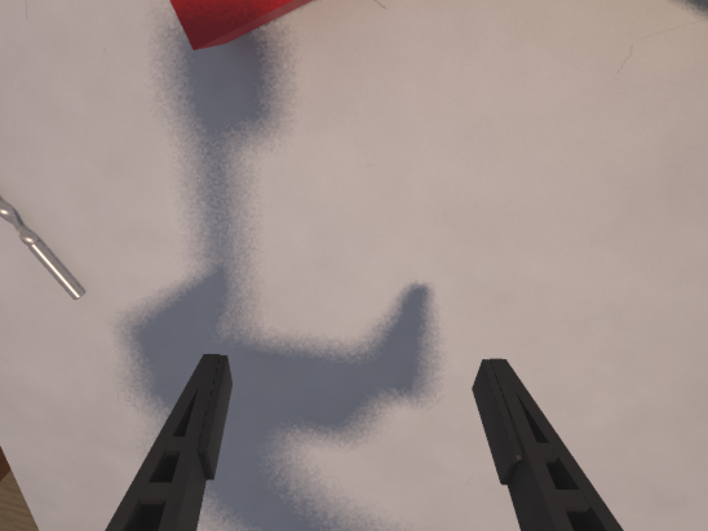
**Determine whether the gripper is lined up with the spot at (406, 265) to a tolerance of 0.041 meters.**
yes

**Tell me which way, left or right, the TCP should go for the drill bit.**
left

**What about the spot at (251, 430), within 0.059 meters of the jaw tips?**
no

**What advance is still needed to bring the fingertips level with the drill bit? (Unit: meters) Leave out the unit.**
0.086

**How should I move, left or right, to get my gripper in line with the spot at (100, 286)?**
left

